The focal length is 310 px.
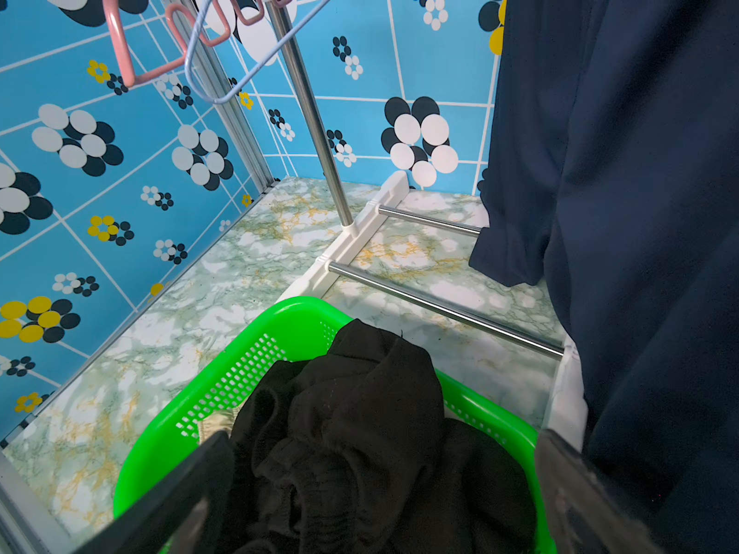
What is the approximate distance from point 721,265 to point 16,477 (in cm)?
75.6

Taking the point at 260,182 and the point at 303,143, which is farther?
the point at 260,182

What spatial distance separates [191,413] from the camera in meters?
0.36

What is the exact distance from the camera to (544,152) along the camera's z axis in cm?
30.3

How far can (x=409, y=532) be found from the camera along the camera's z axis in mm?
216

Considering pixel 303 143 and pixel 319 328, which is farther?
pixel 303 143

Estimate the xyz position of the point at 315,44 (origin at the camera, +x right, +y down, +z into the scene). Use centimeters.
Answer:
(-10.1, -40.6, 57.1)

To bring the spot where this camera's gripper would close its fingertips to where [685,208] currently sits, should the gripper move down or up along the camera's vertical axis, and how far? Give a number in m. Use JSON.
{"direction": "up", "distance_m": 0.081}

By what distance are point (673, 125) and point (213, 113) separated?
846mm

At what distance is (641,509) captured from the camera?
0.21 meters

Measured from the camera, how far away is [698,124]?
13.8 centimetres

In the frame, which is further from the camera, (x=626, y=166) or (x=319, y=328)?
(x=319, y=328)

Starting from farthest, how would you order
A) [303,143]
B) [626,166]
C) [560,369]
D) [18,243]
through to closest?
[303,143], [18,243], [560,369], [626,166]

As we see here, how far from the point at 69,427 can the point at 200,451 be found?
592mm

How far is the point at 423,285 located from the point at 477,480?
0.31m

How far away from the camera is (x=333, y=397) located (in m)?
0.27

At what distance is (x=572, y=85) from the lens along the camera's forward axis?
244mm

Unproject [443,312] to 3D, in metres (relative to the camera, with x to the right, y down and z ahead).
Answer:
(0.105, 0.047, 0.436)

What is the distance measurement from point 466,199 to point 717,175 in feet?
1.70

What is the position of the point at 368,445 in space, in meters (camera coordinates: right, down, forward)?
(0.000, 0.117, 0.232)

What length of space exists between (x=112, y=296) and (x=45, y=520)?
1.186 feet

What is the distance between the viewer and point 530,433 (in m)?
0.26

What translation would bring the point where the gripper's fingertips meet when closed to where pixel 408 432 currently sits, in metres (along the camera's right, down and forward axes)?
(0.027, 0.060, 0.137)

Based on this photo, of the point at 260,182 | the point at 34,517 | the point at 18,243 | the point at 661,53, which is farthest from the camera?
the point at 260,182

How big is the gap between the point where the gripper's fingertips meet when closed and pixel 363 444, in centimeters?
15.4

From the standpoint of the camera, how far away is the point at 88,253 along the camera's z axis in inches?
23.15

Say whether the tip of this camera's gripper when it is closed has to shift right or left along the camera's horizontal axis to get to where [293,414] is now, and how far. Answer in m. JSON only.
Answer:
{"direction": "left", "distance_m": 0.073}
